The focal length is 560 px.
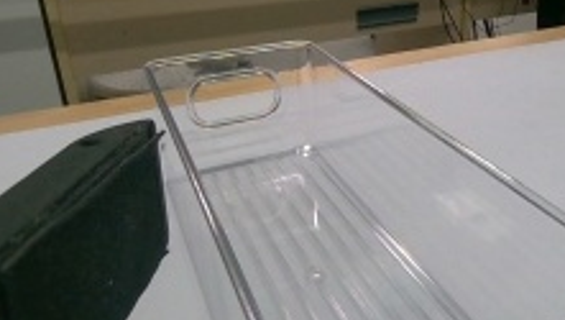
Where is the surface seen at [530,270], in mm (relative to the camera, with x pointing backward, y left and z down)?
(-183, -85, 38)

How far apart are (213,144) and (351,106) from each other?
109 mm

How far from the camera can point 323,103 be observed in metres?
0.34

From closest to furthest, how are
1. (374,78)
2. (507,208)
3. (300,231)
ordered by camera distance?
(507,208)
(300,231)
(374,78)

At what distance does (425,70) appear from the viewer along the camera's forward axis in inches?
19.56

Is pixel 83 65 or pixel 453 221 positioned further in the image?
pixel 83 65

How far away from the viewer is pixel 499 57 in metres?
0.52

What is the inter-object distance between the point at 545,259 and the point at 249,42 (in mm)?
1425

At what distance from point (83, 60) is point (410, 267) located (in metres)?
1.33

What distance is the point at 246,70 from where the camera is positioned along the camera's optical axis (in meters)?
0.34

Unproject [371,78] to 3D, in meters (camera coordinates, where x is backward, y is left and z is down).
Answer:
(-0.489, -0.081, -0.073)

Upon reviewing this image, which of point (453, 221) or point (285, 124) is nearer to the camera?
point (453, 221)

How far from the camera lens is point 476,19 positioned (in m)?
1.71

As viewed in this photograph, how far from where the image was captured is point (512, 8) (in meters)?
1.73

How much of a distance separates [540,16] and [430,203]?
1458 mm

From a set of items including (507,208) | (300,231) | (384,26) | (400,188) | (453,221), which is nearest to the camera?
(507,208)

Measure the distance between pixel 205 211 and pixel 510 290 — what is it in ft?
0.37

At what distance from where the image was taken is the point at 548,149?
1.139ft

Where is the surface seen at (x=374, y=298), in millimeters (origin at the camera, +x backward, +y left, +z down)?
(-246, -41, 60)

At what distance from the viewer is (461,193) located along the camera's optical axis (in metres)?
0.21

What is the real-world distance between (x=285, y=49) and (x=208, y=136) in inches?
3.00

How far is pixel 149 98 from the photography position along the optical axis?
53.0 centimetres

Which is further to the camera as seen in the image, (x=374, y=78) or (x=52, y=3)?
(x=52, y=3)
